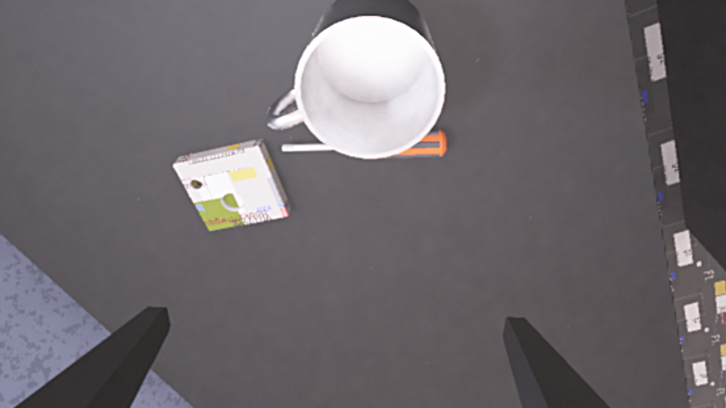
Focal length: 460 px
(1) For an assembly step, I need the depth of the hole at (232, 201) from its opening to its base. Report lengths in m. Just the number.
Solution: 0.006
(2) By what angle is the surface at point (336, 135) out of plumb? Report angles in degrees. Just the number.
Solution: 0
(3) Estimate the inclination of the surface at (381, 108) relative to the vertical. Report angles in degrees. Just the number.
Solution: 1
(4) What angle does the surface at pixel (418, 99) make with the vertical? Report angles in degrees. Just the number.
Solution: 0
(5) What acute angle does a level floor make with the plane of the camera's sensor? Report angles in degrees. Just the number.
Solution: 36
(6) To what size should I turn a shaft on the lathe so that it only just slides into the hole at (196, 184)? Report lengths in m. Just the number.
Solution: 0.011
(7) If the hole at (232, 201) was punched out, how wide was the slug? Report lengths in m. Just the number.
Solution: 0.020
